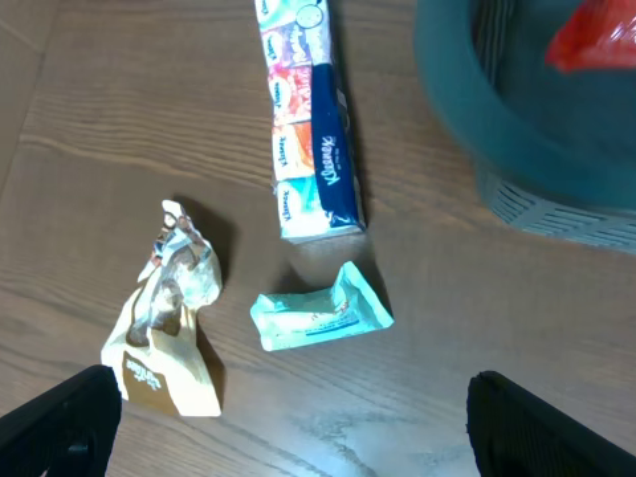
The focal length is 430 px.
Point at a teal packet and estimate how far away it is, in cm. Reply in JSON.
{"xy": [300, 319], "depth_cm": 38.3}
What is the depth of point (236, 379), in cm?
44.5
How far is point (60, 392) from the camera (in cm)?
7.7
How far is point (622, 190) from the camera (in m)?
0.132
